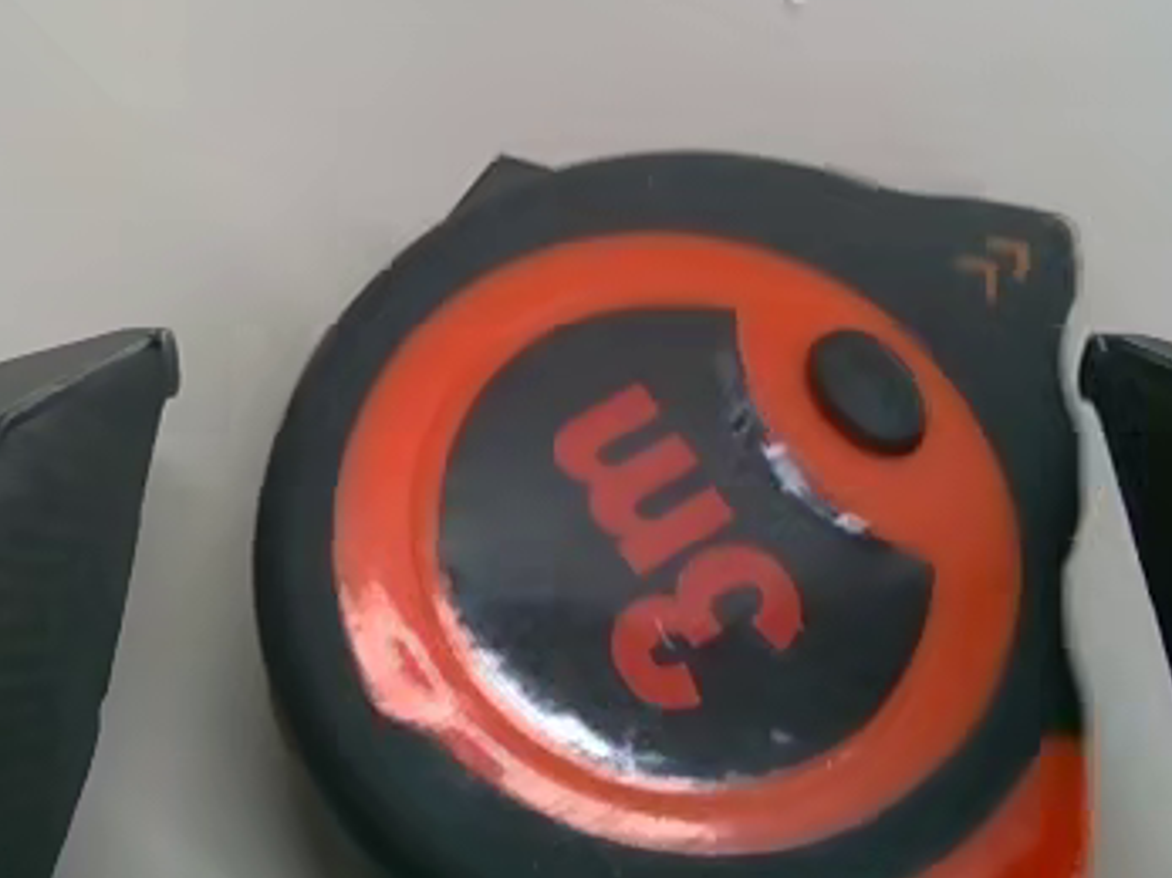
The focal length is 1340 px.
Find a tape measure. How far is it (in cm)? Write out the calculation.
Position in the image: (670, 498)
Edge pixels: (258, 612), (1058, 612)
Size in pixels = 1058 − 258 = 800 px
Actual size ≈ 5.2 cm
Distance = focal length × actual size ÷ size in pixels = 1340 × 5.2 ÷ 800 = 8.7 cm
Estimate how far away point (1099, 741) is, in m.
0.107
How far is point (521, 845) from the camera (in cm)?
7.5
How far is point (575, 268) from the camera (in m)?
0.091
